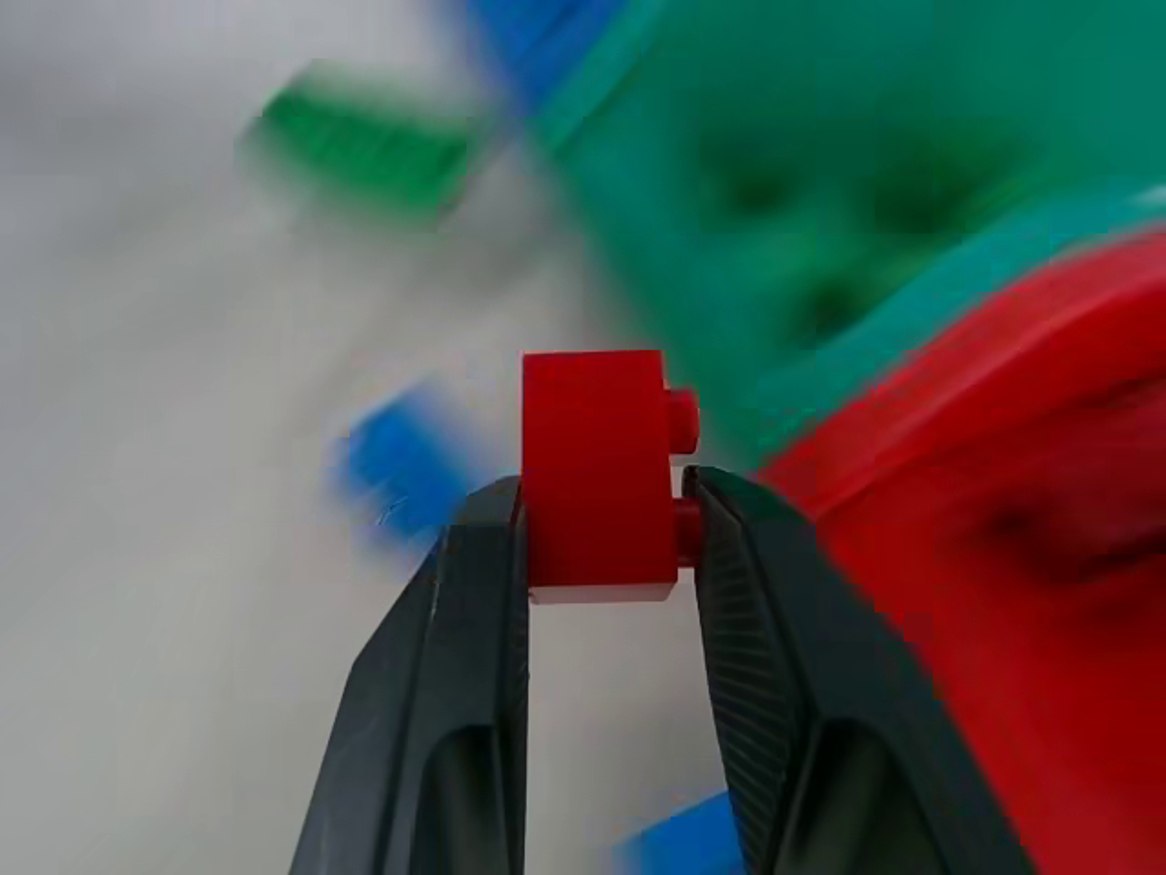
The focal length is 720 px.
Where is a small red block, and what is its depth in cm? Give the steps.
Position in the image: (594, 471)
Opposite edges: (610, 350), (610, 600)
Size in pixels = 600 - 350 = 250 px
True size ≈ 3.4 cm
Distance = focal length * true size / size in pixels = 720 * 3.4 / 250 = 9.8 cm
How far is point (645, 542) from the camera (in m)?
0.090
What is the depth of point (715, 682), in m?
0.082
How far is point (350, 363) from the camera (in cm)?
20.6
